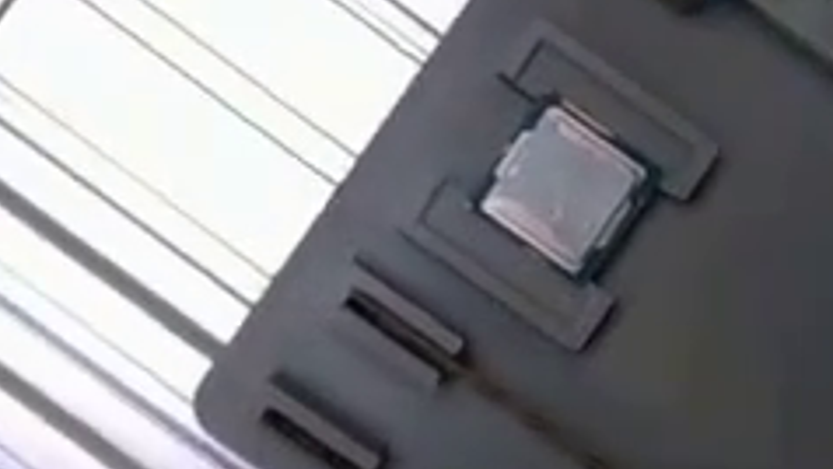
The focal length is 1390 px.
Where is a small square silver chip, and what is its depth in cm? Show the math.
Pixel: (565, 194)
Endpoints: (507, 148), (621, 229)
Size in pixels = √((621 − 507)² + (229 − 148)²) = 140 px
True size ≈ 3.5 cm
Depth = focal length × true size / size in pixels = 1390 × 3.5 / 140 = 34.8 cm
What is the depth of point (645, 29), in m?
0.357
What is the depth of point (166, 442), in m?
0.370
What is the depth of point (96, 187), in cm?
36.9
